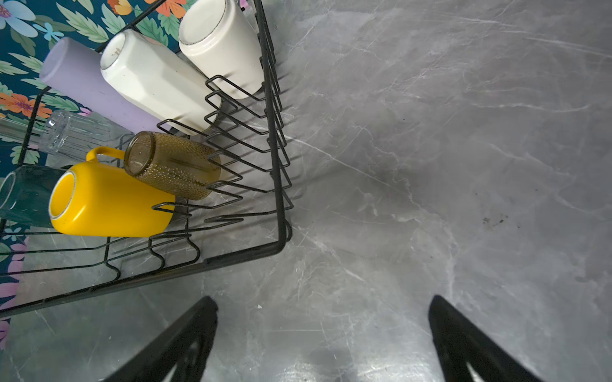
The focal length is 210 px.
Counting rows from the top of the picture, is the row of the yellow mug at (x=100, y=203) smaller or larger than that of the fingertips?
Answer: The row number is smaller for the yellow mug at (x=100, y=203).
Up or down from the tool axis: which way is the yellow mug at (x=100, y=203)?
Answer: In the gripper's own frame, pointing straight at the yellow mug at (x=100, y=203) requires the gripper to move down.
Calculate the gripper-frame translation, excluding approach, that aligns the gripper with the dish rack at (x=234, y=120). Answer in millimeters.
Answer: 117 mm to the left and 31 mm up in the gripper frame.
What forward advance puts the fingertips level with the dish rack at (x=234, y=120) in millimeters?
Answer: 246 mm in the pointing direction.
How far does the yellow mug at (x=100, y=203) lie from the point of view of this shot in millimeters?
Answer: 236 mm or so.
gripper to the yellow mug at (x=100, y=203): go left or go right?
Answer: Hmm, left.
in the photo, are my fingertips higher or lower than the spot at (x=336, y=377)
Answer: The fingertips are higher in the photo.
